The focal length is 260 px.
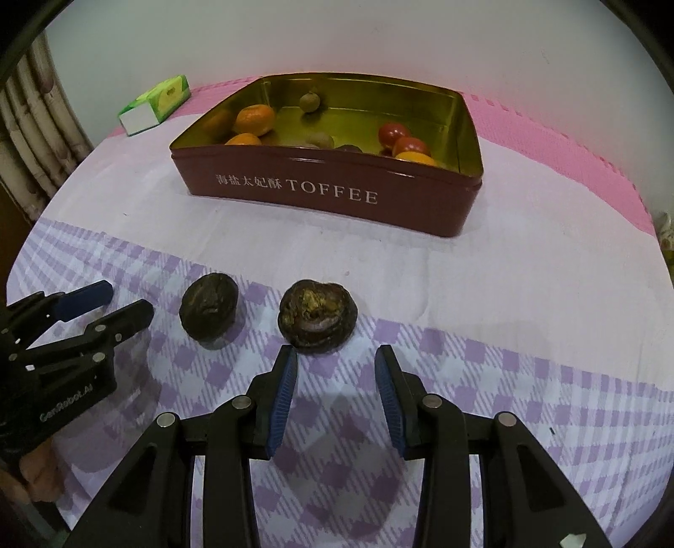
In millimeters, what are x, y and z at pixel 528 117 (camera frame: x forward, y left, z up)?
(270, -317, 277)

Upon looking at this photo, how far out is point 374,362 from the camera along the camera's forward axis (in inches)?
5.00

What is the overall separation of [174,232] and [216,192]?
0.047m

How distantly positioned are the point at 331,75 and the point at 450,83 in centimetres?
22.3

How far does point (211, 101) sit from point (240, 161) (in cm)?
33.8

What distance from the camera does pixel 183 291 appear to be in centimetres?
15.1

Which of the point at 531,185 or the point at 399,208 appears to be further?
the point at 531,185

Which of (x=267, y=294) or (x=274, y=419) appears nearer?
(x=274, y=419)

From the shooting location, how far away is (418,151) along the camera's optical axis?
17.3 centimetres

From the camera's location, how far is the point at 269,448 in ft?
0.212

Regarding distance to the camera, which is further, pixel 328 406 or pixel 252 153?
pixel 252 153

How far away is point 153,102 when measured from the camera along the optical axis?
28.3 cm

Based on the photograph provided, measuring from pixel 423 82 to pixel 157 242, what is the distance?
0.438m

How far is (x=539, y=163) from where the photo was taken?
0.216m

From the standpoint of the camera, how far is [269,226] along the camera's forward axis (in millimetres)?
173

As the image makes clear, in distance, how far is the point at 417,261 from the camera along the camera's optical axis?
0.508 feet

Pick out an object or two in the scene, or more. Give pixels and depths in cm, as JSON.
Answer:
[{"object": "green carton", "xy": [155, 103], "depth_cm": 28.7}, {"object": "red toffee tin", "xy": [337, 197], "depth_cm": 16.2}, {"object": "lilac checked cloth", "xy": [484, 379], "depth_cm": 11.8}]

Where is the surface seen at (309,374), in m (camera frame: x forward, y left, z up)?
(0.126, 0.013, -0.044)
